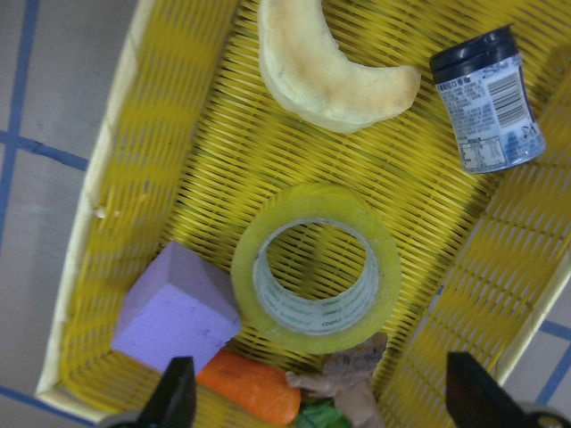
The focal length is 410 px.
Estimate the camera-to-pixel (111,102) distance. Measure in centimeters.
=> 24.2
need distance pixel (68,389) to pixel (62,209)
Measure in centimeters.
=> 14.0
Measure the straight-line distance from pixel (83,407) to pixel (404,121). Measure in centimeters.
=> 30.8
